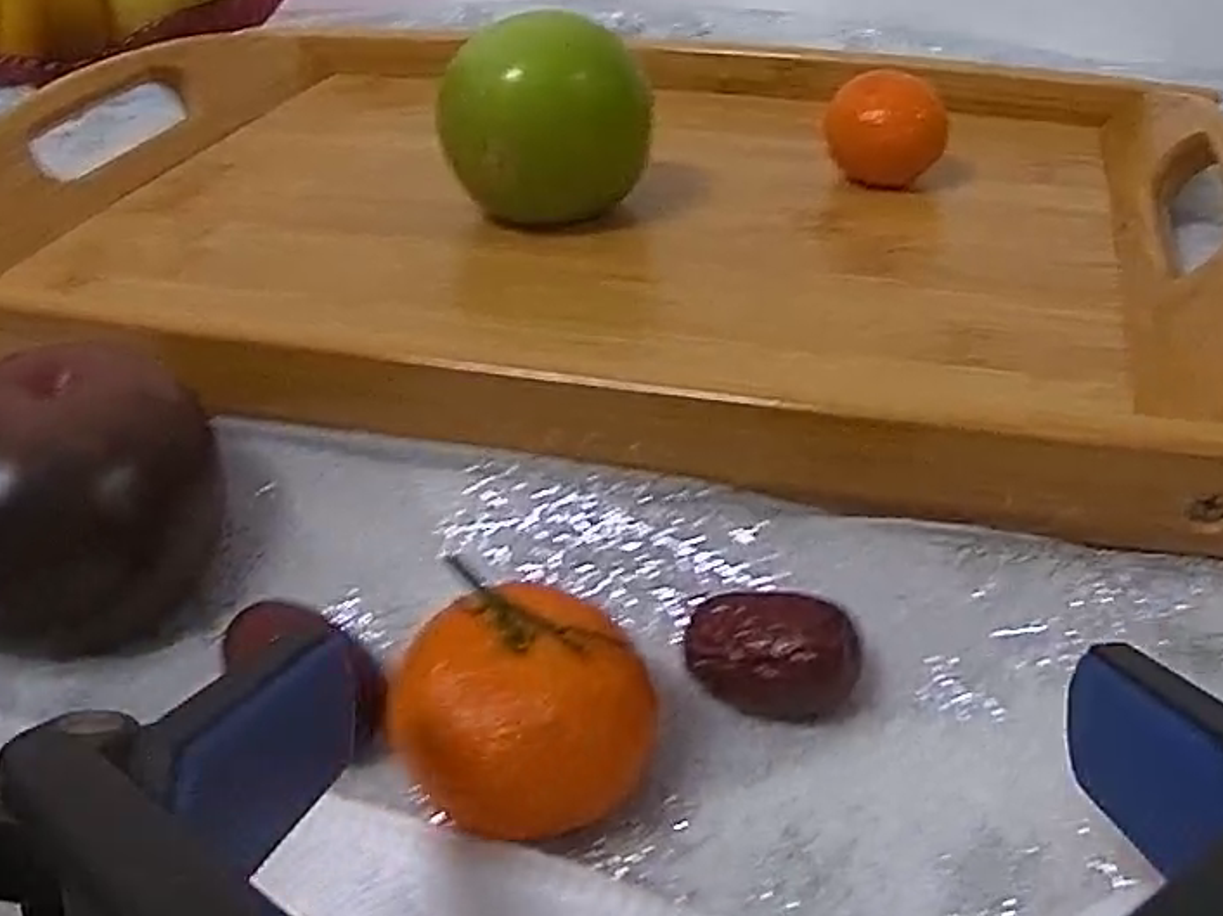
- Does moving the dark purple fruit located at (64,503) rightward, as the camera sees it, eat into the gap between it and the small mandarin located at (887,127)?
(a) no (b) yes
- b
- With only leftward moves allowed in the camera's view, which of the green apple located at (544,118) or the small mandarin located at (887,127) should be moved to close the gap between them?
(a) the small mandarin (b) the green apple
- a
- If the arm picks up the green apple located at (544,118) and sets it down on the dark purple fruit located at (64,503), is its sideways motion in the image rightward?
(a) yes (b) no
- b
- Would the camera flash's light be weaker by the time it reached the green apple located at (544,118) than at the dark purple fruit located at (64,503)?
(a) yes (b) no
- a
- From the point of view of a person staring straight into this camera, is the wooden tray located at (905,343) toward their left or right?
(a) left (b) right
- a
